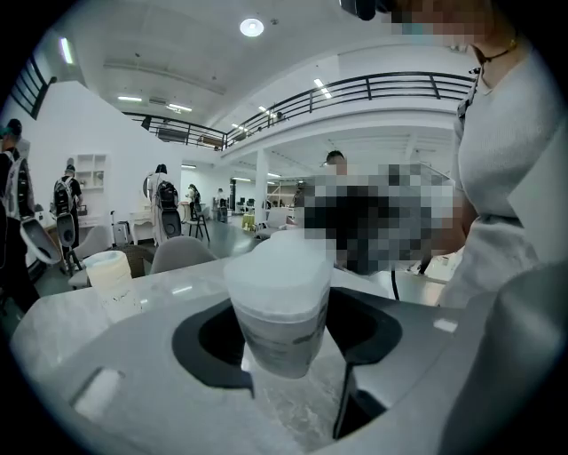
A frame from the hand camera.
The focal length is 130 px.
**How far back from the lens is the spot at (206, 301)?
(a) 0.09 meters (b) 0.17 meters (c) 0.33 meters (d) 0.04 meters**
(c)

**For this photo, is the spot at (240, 234) or the spot at (322, 147) closer to the camera?
(a) the spot at (240, 234) (b) the spot at (322, 147)**
(b)

**How far is the spot at (205, 143) from the spot at (322, 147)?
(a) 4.41 meters (b) 2.67 meters**
(a)

**Which is at less depth: the spot at (311, 148) or the spot at (187, 113)?
(a) the spot at (311, 148) (b) the spot at (187, 113)**
(a)

**depth check: the spot at (205, 143) beyond the spot at (197, 222)?
(a) No (b) Yes**
(b)

**How far is it from the spot at (187, 113) over to the spot at (206, 301)?
(a) 16.48 meters (b) 8.94 meters**
(b)

**Measure how far the spot at (197, 222) and the spot at (311, 148) are from each other.
(a) 1.76 meters (b) 3.56 meters**
(b)

